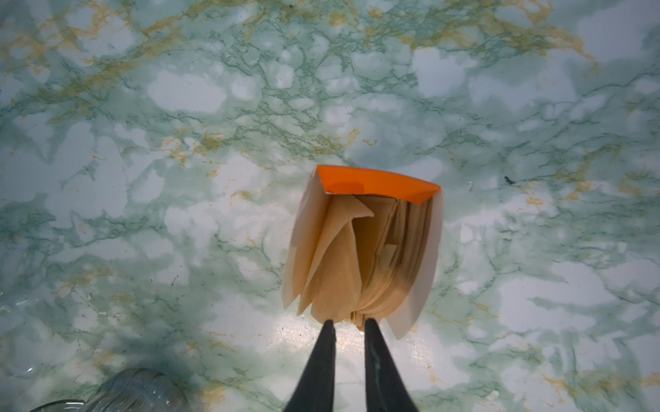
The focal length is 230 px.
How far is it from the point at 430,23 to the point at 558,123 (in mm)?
134

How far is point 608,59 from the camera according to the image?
0.614 feet

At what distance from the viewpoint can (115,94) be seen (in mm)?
238

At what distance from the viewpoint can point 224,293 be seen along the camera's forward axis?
0.224 meters

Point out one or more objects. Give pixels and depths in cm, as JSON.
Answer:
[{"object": "coffee filters", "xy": [386, 256], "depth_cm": 12.4}]

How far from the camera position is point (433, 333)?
202 millimetres

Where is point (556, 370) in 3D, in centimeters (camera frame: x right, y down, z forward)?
(17.2, 13.4, 19.1)

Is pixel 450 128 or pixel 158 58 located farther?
pixel 158 58

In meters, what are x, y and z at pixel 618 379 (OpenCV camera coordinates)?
(0.219, 0.137, 0.186)

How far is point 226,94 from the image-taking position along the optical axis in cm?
22.4

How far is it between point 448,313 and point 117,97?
38.1cm

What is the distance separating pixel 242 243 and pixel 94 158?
0.184 metres

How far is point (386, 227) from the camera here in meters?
0.118

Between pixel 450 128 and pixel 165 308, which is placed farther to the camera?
pixel 165 308

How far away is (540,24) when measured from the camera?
0.193 m

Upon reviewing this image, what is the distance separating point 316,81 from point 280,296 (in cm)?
19.4

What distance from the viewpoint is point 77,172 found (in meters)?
0.243

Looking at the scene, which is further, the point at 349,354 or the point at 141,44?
the point at 141,44
